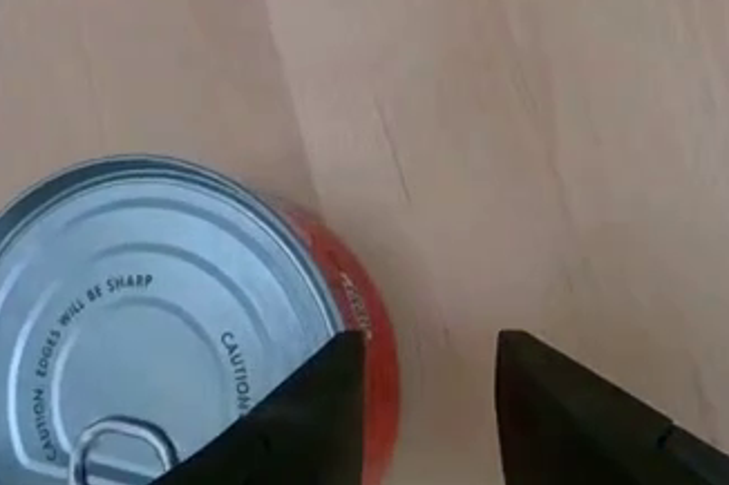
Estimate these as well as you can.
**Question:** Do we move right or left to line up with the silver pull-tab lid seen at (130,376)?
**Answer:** left

